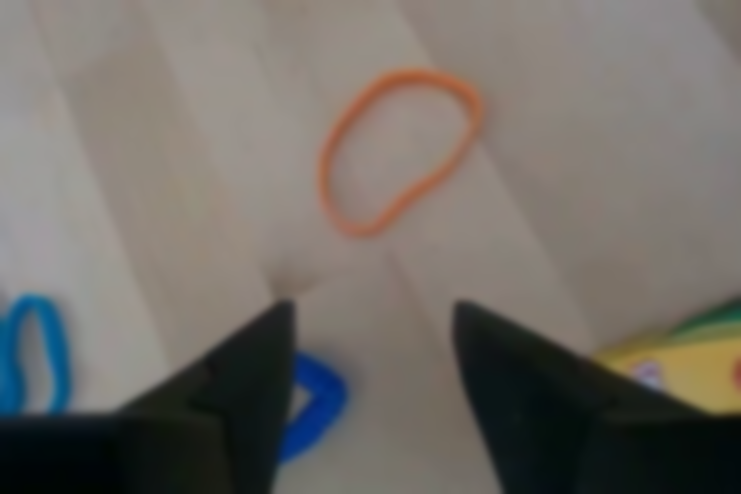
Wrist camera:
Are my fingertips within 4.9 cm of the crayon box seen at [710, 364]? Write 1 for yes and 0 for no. 0
